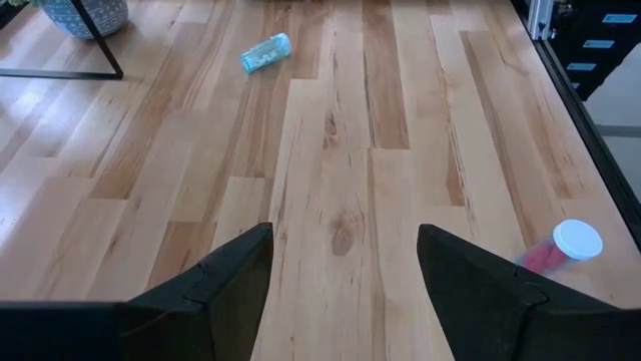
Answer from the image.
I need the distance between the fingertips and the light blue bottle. About 13.8 inches
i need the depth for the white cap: About 8.3 inches
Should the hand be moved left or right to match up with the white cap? Right
